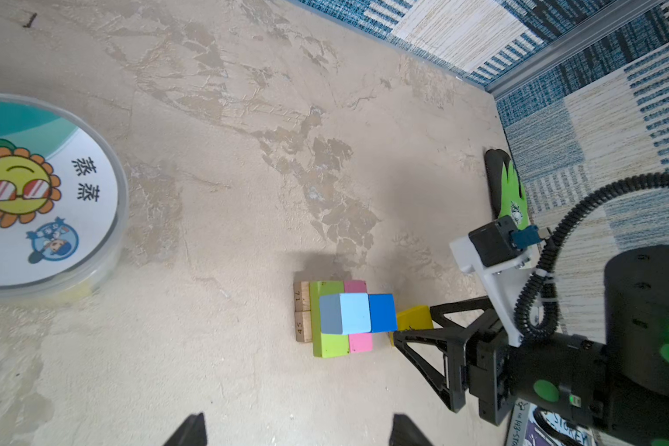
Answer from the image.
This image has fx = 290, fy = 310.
To shift a digital zoom from framing the yellow block at (413,319) to framing the sunflower label at (4,192), which horizontal direction must the view pan in the image, left or right?

Left.

In a left-right flipped copy of this picture, which side would the sunflower label at (4,192) be on relative to the yellow block at (413,319), right or left?

Right.

Imagine walking toward the camera from a point far beyond both objects along its line of sight. Which would you reach first, the sunflower label at (4,192) or the yellow block at (413,319)?

The yellow block.

